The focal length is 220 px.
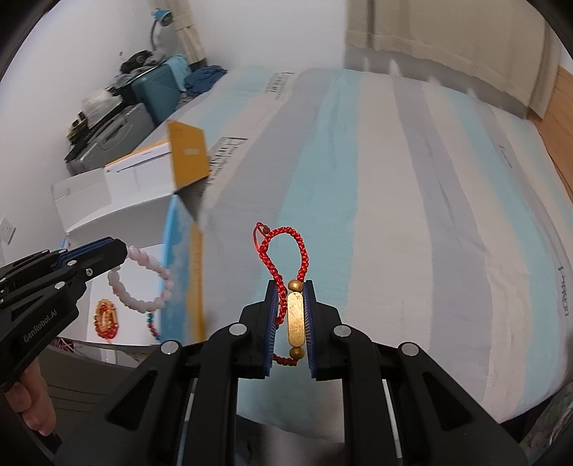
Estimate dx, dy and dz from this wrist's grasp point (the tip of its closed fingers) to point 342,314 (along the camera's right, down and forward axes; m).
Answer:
(0.073, 0.083, 0.180)

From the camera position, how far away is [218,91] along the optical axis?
2.904 feet

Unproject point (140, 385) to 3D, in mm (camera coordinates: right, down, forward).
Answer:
(-45, 45, 42)

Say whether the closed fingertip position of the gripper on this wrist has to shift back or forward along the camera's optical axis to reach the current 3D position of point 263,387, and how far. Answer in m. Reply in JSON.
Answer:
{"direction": "forward", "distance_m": 0.129}

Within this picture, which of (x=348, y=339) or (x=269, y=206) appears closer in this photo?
(x=348, y=339)

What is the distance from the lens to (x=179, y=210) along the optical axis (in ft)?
1.043

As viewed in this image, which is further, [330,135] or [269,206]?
[330,135]

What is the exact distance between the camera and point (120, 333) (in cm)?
29.9

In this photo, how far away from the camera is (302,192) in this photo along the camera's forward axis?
454 millimetres

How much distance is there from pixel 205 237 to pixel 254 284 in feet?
0.474

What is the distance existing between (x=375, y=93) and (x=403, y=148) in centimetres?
39.4

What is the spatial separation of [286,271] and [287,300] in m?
0.250

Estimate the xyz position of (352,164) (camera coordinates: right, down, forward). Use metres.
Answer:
(0.143, -0.167, 0.501)

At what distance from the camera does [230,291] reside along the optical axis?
34.4 cm

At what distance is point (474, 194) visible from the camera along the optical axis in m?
0.419

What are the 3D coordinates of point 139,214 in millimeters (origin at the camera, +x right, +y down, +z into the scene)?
(-276, -34, 328)

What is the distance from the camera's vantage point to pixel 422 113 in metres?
0.649

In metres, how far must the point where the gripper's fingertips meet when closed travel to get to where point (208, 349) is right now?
0.073

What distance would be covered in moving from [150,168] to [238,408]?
23.06 inches

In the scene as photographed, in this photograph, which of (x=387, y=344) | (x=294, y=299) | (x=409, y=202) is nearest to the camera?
(x=294, y=299)

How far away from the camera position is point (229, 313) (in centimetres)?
32.3

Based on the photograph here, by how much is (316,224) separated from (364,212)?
99mm

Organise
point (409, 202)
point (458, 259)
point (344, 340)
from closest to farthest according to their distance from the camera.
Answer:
point (344, 340)
point (458, 259)
point (409, 202)

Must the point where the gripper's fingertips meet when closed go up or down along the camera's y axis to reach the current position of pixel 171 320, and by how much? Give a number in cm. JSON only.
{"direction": "down", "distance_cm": 6.9}

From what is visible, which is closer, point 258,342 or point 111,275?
point 258,342

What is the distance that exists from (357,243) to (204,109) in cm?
87.1

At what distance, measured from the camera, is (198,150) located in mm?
432
